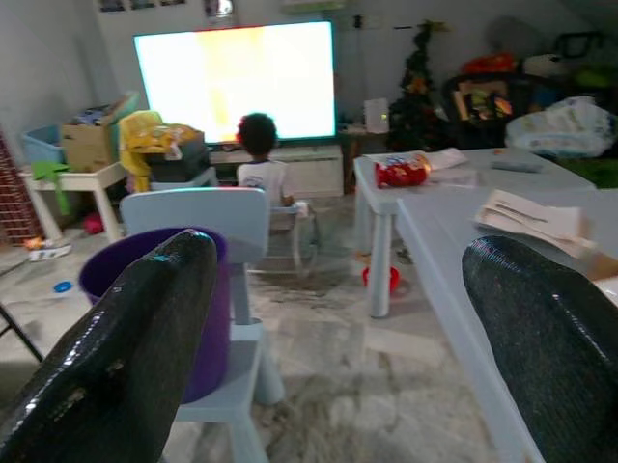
Q1. If I drew a straight line from the spot at (450, 236) to the spot at (505, 324), how long would it be?
[A] 171 cm [B] 79 cm [C] 36 cm [D] 17 cm
A1. C

Q2. If I drew a straight line from the spot at (241, 433) to the spot at (464, 419), how long would it be?
[A] 58 cm [B] 34 cm
A2. A

Q3. If I drew a straight line from the spot at (580, 362) to the spot at (543, 316), how long would it be in centimeters? Round it.
A3. 1 cm

Q4. Compare the depth of the spot at (443, 285) and the spot at (580, 362). Which is farther?
[A] the spot at (580, 362) [B] the spot at (443, 285)
A4. B

Q5. quick q: the spot at (241, 433) farther from cam than the spot at (543, 316)?
[A] Yes [B] No
A5. A

Q6. Could you estimate how far the spot at (464, 419) is from the camera?
[A] 101 cm [B] 61 cm
A6. A

Q7. is the spot at (450, 236) nearer to camera compared to the spot at (505, 324)
[A] Yes [B] No
A7. B

